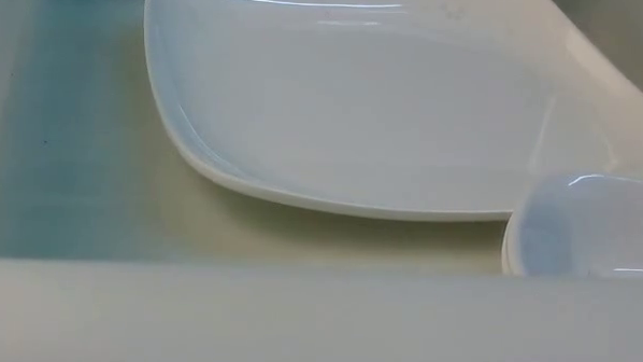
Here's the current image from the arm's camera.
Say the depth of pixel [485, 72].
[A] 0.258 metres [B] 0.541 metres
[B]

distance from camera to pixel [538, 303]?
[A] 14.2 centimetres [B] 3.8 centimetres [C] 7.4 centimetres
[A]

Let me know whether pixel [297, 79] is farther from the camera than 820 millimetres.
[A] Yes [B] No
[B]

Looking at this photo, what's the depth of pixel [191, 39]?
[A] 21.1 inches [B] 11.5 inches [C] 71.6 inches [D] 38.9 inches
[A]

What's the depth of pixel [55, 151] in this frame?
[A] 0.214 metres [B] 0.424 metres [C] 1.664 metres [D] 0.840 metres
[B]

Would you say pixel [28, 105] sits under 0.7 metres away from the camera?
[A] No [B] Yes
[B]

